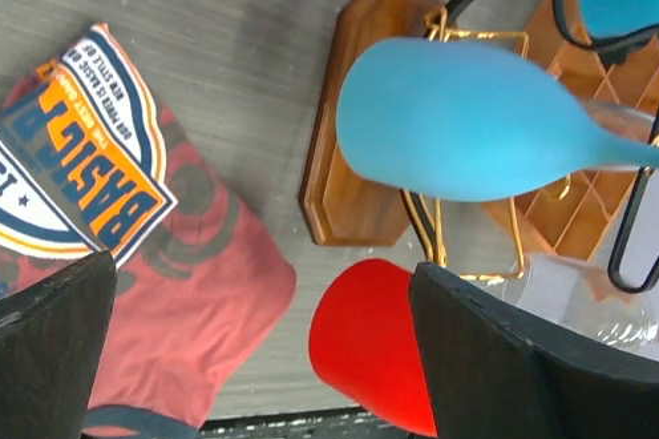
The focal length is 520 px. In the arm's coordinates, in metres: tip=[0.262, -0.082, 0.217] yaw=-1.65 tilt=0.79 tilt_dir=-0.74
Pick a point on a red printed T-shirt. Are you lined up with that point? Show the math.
Red printed T-shirt: pixel (84, 168)
Going straight down, the gripper lands at: (95, 153)
Offset right in the picture ≈ -0.007 m
Offset up in the picture ≈ -0.008 m
Picture right, in the arm's axes = (cos(yaw), sin(yaw)) = (cos(-1.65), sin(-1.65)) = (-0.079, -0.997)
Picture up, in the arm's axes = (-sin(yaw), cos(yaw)) = (0.997, -0.079)
Move = offset right * picture right + offset up * picture up = -0.007 * (-0.079, -0.997) + (-0.008) * (0.997, -0.079) = (-0.007, 0.008) m
New position = tip + move = (0.262, -0.082) + (-0.007, 0.008) = (0.255, -0.074) m
Distance to move = sqrt((-0.007)^2 + 0.008^2) = 0.011 m
Lined up (within 0.02 m)? 0.011 < 0.02, so yes
